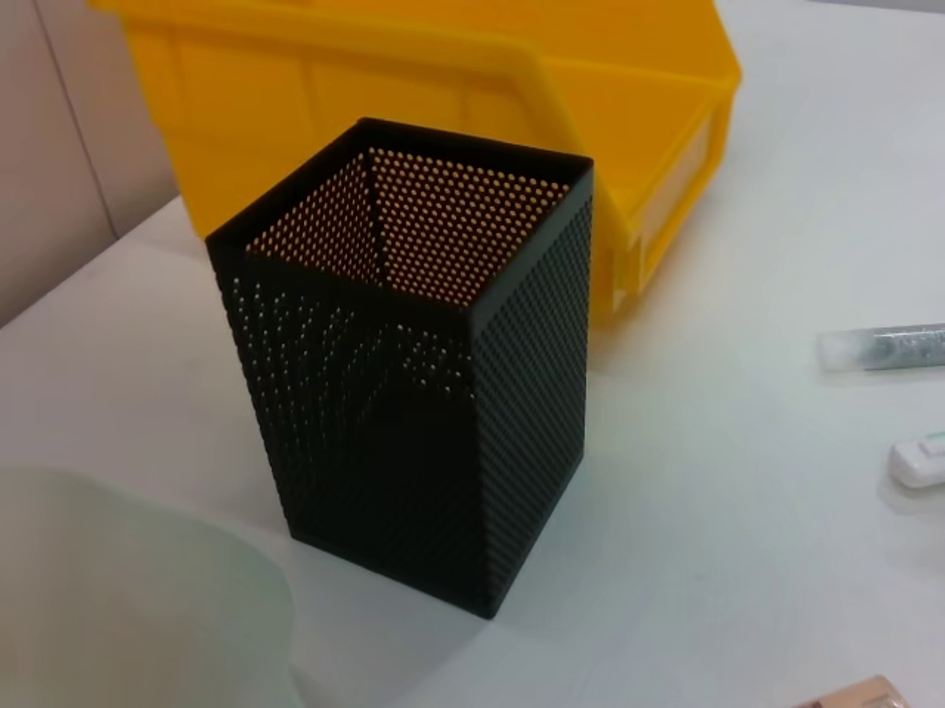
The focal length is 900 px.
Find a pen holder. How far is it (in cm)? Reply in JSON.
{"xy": [414, 397], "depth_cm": 20.8}
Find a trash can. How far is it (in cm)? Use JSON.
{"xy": [442, 74], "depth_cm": 28.5}
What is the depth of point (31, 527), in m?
0.29
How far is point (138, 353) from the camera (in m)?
0.36
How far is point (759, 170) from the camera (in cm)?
43.7
